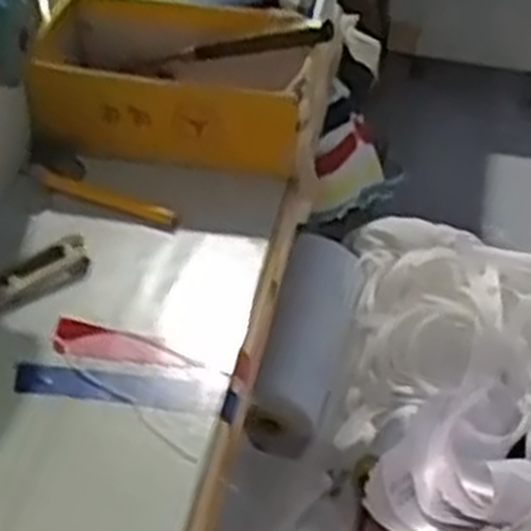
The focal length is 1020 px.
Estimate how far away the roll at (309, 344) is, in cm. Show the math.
Endpoints: (334, 241), (278, 455)
True size ≈ 16.8 cm
Size in the image = sqrt((334 - 278)^2 + (455 - 241)^2) = 221 px
Depth = focal length * true size / size in the image = 1020 * 16.8 / 221 = 77.5 cm
